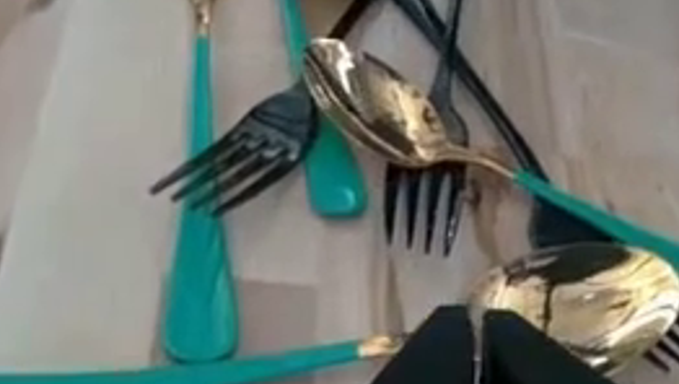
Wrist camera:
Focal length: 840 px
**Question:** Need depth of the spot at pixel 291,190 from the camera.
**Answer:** Approx. 260 mm.

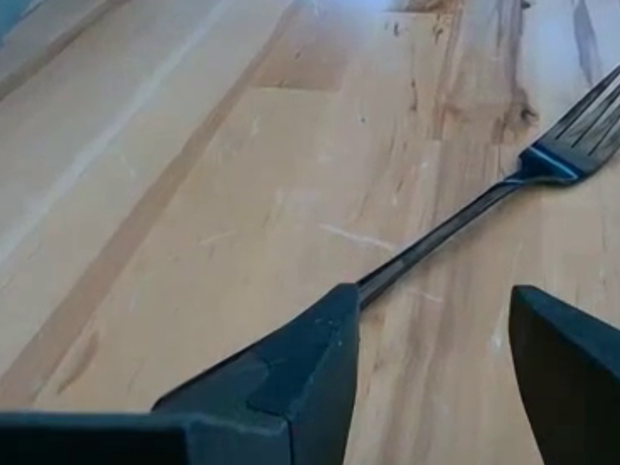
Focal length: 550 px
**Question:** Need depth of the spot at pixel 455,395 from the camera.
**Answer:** Approx. 137 mm.

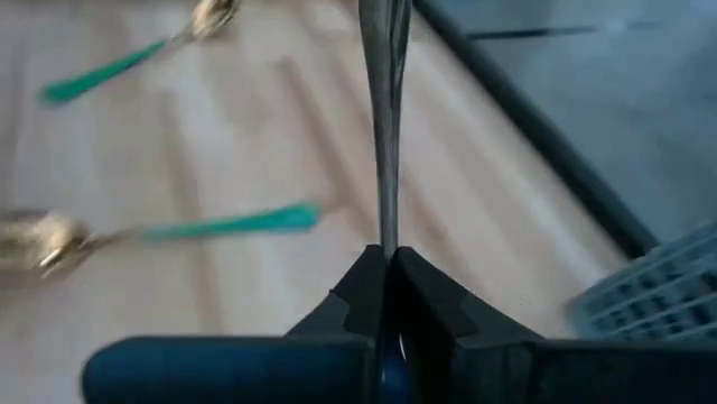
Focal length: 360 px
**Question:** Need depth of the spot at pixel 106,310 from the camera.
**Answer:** Approx. 200 mm.

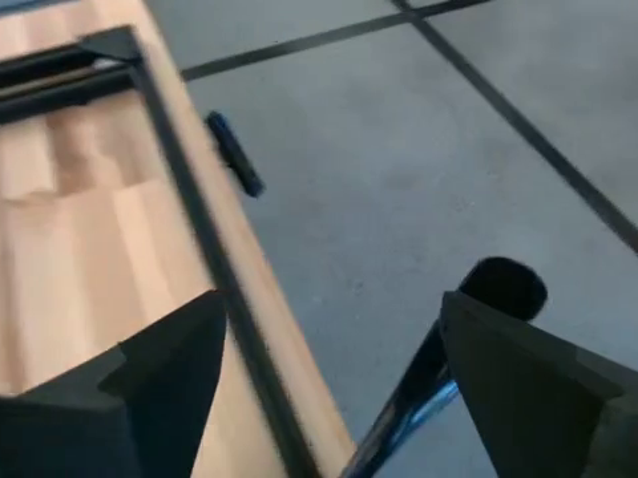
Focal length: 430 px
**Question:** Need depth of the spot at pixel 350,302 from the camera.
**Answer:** Approx. 1106 mm.

